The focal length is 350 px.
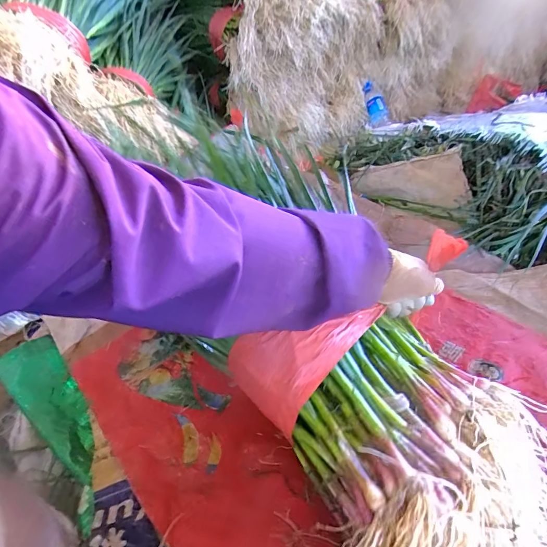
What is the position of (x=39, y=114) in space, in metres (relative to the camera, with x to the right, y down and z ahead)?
(-0.121, -0.082, 0.182)

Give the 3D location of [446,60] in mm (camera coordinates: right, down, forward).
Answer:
(470, -577, 953)

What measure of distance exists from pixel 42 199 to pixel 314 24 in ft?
2.75

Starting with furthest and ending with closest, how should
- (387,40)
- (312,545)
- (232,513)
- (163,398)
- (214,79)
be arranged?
(214,79) → (387,40) → (163,398) → (232,513) → (312,545)

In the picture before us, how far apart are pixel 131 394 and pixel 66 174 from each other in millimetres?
444

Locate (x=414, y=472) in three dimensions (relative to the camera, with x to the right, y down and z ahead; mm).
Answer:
(105, 148, 263)

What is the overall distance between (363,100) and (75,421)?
41.67 inches

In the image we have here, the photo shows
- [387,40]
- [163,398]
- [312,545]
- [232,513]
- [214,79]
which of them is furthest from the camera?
[214,79]

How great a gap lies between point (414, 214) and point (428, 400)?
457 millimetres

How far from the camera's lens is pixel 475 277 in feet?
1.91

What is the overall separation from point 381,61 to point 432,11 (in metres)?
0.20

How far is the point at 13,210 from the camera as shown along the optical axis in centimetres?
17.0

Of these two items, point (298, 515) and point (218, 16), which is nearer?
point (298, 515)

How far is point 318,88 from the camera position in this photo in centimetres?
98.3

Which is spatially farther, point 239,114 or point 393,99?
point 393,99

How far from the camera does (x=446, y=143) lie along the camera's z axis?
72.1 cm

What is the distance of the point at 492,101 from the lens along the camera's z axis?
104.5cm

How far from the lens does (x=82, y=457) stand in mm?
485

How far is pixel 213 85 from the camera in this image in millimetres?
1024

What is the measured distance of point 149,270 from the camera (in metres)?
0.21

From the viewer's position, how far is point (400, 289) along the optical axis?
1.295 ft

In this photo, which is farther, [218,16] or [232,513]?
[218,16]

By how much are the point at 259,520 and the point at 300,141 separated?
3.102 ft
